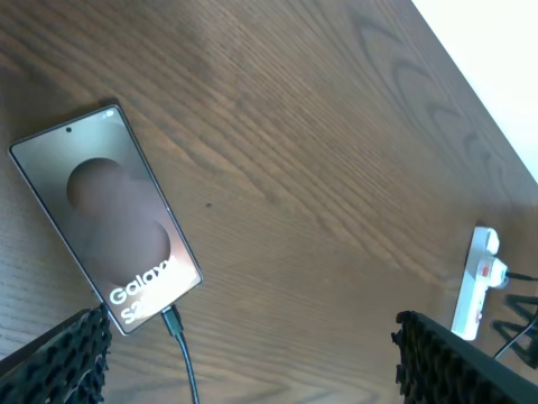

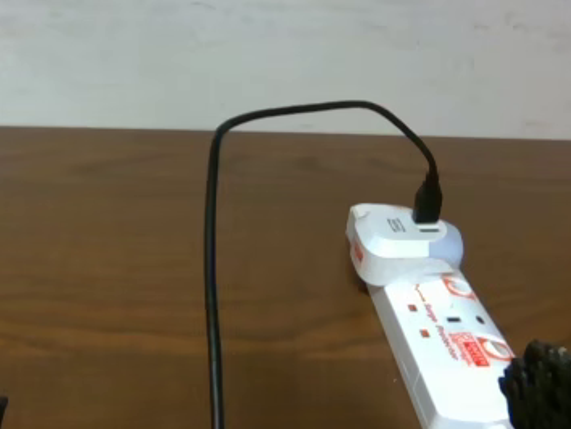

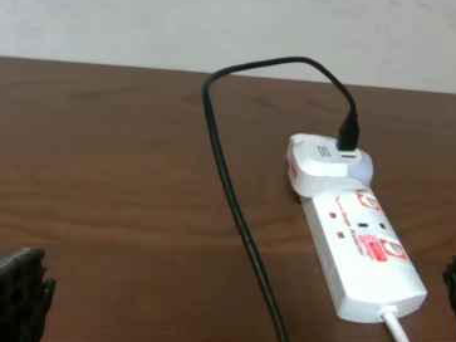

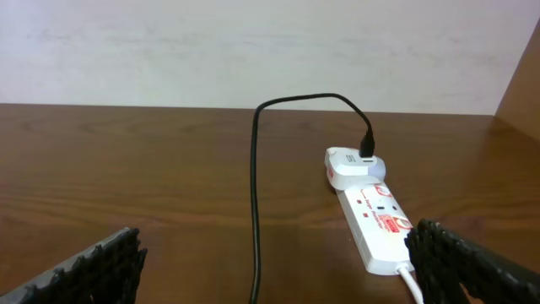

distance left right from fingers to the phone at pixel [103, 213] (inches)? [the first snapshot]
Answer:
left: 4.6
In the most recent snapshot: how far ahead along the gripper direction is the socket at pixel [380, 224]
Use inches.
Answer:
6.5
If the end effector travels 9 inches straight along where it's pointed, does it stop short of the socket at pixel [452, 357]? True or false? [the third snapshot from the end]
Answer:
false
